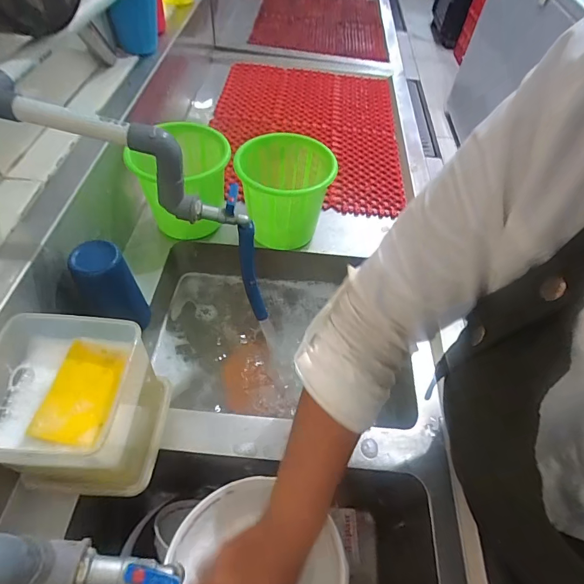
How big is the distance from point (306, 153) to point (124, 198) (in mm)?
317

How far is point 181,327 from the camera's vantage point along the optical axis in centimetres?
71.2

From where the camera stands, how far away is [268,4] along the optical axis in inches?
53.30

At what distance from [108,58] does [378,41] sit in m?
0.972

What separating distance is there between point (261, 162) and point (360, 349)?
47.9cm

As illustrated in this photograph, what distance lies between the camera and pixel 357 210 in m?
0.788

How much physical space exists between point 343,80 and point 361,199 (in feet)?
1.803

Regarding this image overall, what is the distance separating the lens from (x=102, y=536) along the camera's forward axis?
2.020 ft

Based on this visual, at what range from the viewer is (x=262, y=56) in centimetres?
121.8

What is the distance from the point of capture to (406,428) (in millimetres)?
512

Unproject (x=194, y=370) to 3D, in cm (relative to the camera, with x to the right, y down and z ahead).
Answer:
(-16.4, 13.2, 65.5)

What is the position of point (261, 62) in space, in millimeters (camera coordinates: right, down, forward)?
(-94, -706, 1195)

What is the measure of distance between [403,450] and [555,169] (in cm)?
40.4

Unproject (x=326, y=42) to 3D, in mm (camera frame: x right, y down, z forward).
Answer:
(117, -837, 1307)

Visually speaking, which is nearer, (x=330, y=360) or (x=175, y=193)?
(x=330, y=360)

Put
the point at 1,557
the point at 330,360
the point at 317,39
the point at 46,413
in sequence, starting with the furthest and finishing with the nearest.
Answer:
the point at 317,39
the point at 46,413
the point at 330,360
the point at 1,557

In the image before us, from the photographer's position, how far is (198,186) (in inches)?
23.44

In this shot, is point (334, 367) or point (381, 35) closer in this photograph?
point (334, 367)

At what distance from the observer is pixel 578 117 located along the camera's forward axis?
0.181 metres

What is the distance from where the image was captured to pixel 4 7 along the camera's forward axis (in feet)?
1.276

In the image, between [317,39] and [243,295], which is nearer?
[243,295]

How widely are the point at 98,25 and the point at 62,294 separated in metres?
0.490

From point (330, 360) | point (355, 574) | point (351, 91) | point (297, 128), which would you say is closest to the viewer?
point (330, 360)
